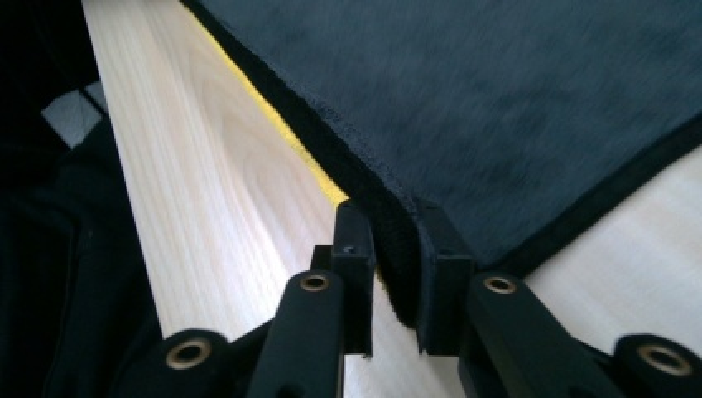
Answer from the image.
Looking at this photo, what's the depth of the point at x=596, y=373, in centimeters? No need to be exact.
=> Close to 5 centimeters.
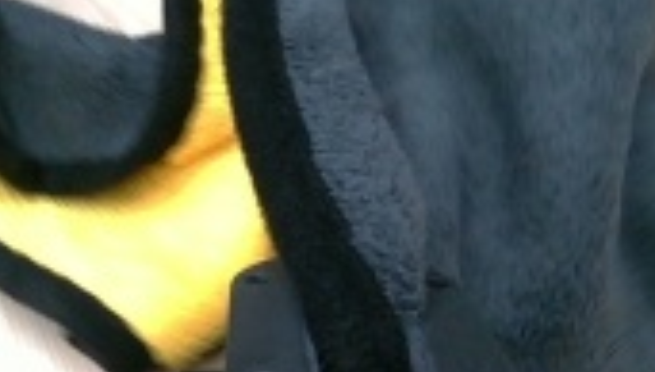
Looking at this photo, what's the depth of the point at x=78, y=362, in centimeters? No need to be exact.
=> Close to 20 centimeters.
